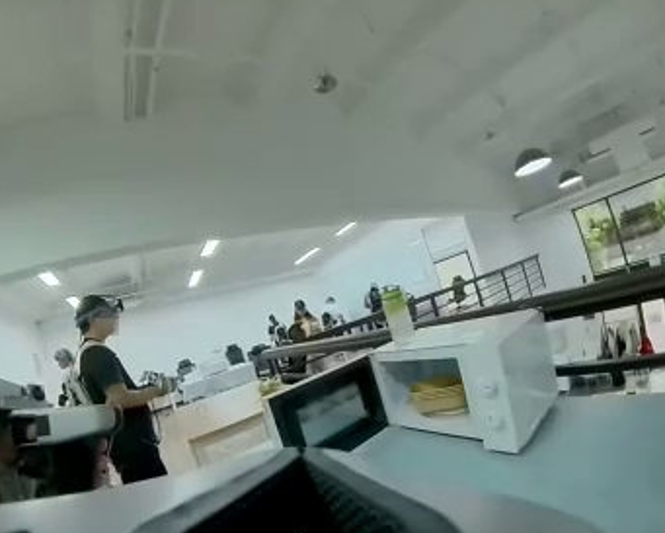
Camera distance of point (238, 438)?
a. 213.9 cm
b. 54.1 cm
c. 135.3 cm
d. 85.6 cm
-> c
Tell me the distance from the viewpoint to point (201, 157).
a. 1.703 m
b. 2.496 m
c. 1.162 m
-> b
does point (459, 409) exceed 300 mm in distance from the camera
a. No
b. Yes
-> b
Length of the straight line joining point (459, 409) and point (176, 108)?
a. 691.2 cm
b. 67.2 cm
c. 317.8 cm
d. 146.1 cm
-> c
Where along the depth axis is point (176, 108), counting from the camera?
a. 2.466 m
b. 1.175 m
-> a
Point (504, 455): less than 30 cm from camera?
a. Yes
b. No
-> b
